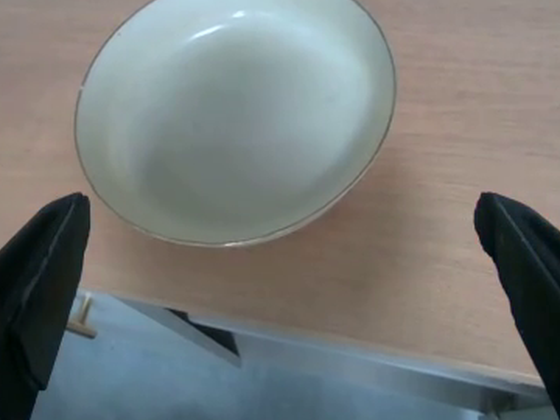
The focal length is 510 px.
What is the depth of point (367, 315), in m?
0.178
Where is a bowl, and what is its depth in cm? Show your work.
Position in the image: (238, 95)
Opposite edges: (77, 107), (392, 107)
Size in pixels = 392 − 77 = 315 px
Actual size ≈ 13.7 cm
Depth = focal length × actual size / size in pixels = 510 × 13.7 / 315 = 22.2 cm
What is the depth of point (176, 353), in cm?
98.9
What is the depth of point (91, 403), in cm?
99.1
